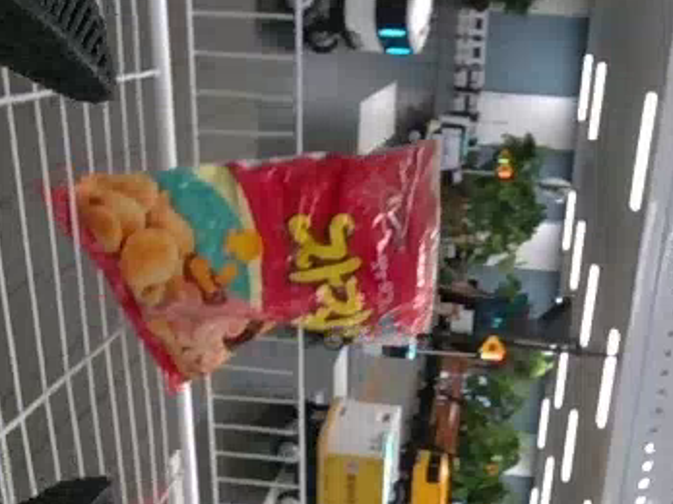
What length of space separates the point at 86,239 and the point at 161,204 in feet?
0.159

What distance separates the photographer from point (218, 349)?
1.699 feet

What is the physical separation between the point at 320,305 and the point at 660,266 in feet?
0.788

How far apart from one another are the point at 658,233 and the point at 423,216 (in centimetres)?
17.1

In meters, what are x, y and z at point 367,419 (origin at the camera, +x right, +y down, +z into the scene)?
(0.189, 1.002, 4.517)

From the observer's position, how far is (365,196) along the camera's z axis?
1.516 feet

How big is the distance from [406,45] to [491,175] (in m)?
5.645

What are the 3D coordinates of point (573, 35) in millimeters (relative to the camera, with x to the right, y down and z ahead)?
(3863, -3536, 12258)

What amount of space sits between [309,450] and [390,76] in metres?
4.248

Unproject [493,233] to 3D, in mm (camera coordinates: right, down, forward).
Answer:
(1817, -212, 8697)

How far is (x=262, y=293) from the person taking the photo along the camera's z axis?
1.549 feet

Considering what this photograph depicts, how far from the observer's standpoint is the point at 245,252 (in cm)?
46.8

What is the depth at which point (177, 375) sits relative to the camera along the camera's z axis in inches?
21.11

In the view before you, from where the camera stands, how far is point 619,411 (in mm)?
554

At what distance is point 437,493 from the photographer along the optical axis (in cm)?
845.1

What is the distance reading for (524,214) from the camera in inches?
354.94

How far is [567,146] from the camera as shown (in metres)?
12.549

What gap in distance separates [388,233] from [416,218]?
0.020 meters
